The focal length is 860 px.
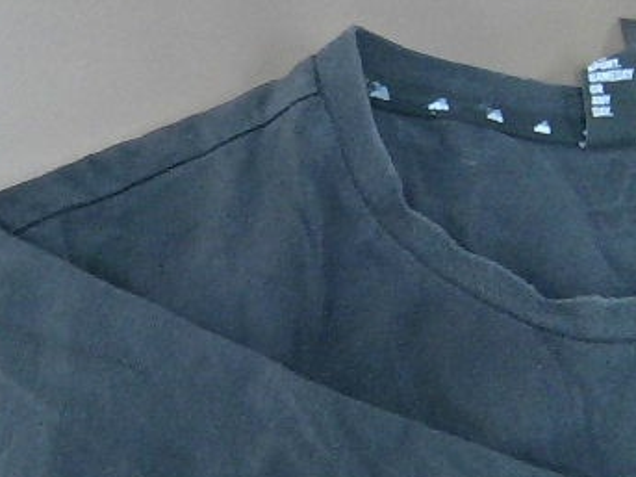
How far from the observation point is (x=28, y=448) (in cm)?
22.3

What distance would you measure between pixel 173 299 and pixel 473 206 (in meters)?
0.108

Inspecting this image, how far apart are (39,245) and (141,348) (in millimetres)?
44

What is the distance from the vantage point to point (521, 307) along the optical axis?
0.936ft

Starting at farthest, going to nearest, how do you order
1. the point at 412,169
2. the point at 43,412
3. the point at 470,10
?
the point at 470,10 > the point at 412,169 > the point at 43,412

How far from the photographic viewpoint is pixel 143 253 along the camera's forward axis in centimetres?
26.1

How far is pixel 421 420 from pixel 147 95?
138 mm

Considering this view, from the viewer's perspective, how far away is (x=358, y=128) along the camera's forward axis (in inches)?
11.23

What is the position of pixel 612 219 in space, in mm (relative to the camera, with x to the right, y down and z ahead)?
(102, -6, 311)

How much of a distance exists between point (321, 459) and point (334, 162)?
0.311ft

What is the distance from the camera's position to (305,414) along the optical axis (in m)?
0.250

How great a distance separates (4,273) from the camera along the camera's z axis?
9.28 inches

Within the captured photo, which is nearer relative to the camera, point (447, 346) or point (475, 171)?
point (447, 346)

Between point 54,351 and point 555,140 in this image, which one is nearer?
point 54,351

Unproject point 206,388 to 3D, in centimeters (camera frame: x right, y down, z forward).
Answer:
(-3.2, 4.3, 24.4)

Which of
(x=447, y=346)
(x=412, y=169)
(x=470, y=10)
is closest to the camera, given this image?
(x=447, y=346)

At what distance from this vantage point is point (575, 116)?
1.047 ft

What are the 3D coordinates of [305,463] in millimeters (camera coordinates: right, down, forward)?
(-4, 65, 245)

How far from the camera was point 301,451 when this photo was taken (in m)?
0.246

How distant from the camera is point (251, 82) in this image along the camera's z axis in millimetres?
298

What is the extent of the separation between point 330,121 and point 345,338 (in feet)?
0.231

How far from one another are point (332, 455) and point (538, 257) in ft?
0.336

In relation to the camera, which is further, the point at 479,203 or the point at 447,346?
the point at 479,203
